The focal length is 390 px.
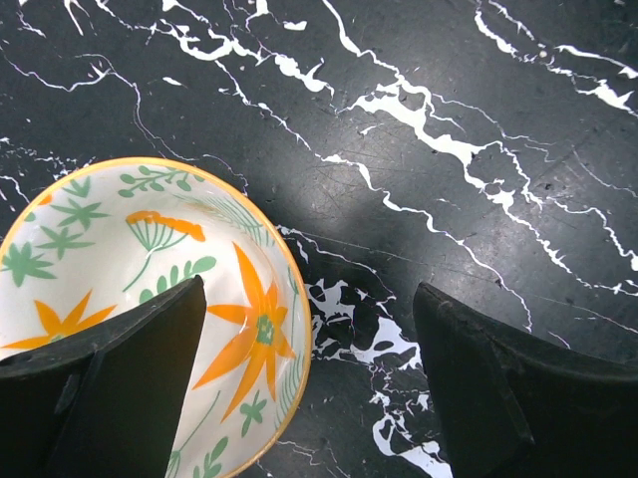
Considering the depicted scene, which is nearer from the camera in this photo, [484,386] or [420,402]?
[484,386]

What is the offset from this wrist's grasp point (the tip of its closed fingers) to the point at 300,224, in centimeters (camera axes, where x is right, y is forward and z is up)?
(-0.4, 5.0, 2.8)

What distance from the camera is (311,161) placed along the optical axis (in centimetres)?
19.6

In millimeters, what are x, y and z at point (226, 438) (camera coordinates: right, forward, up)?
(-32, 145, -73)

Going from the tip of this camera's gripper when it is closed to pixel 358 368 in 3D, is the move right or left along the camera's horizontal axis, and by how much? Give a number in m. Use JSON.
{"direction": "right", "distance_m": 0.026}

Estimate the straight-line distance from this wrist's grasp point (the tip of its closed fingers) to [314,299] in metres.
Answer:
0.054

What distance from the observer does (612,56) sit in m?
0.176

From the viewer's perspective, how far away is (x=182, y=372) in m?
0.125

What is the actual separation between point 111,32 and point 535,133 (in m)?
0.220

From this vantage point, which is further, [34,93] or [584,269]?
[34,93]

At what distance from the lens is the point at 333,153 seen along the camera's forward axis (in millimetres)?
194

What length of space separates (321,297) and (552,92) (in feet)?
0.482

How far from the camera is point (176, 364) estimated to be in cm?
12.0

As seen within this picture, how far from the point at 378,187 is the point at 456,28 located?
83mm

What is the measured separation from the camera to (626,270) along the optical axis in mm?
183

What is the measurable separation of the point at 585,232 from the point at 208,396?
7.45 inches

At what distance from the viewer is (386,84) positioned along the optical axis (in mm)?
189

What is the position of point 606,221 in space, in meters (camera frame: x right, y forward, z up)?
(0.139, 0.182, 0.010)

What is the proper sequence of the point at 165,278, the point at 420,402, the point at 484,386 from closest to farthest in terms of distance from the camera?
the point at 484,386 < the point at 165,278 < the point at 420,402

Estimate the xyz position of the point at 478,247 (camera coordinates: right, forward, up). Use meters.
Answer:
(0.082, 0.190, -0.003)

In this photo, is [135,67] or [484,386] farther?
[135,67]

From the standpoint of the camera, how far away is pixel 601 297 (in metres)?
0.185

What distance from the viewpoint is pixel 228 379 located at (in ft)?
0.559

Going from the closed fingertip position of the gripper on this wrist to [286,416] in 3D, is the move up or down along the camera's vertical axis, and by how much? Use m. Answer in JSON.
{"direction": "down", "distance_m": 0.041}

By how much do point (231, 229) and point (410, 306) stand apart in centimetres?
9.6

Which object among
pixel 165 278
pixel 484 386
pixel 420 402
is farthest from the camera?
pixel 420 402

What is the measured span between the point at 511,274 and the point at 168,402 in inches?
6.35
